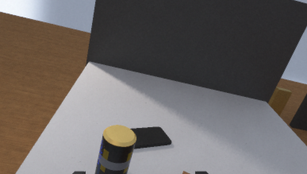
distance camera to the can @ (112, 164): 38.3 cm
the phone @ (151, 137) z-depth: 62.0 cm
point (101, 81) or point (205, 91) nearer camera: point (101, 81)
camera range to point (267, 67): 102.0 cm
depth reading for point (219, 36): 96.4 cm
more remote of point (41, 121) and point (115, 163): point (41, 121)
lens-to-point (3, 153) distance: 162.8 cm
